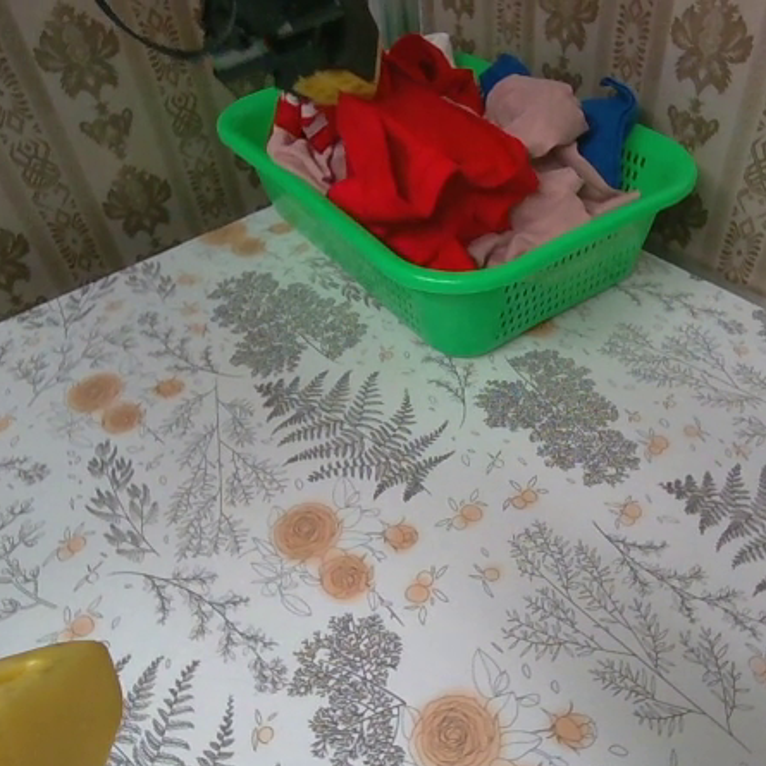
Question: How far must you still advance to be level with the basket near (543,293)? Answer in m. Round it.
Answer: about 0.40 m

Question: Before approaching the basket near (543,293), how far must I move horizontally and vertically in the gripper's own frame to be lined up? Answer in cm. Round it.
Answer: 7 cm right, 5 cm down

